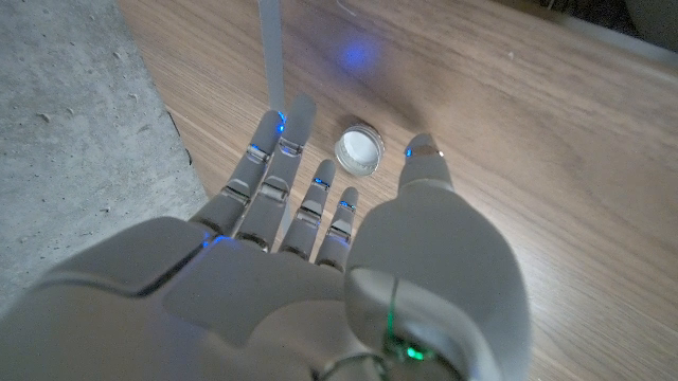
Prompt: what is distance between the small white bottle cap @ <359, 150> and the wooden table @ <550, 159>
Response: Approx. 115 millimeters

Prompt: In this image, is the small white bottle cap @ <359, 150> narrower than 50 millimeters? Write 1 for yes and 0 for no.
Response: 1

Prompt: Let me know the depth of the wooden table @ <550, 159>.
Response: Approx. 126 millimeters

Prompt: What's the camera's distance to the small white bottle cap @ <359, 150>?
Response: Approx. 188 millimeters

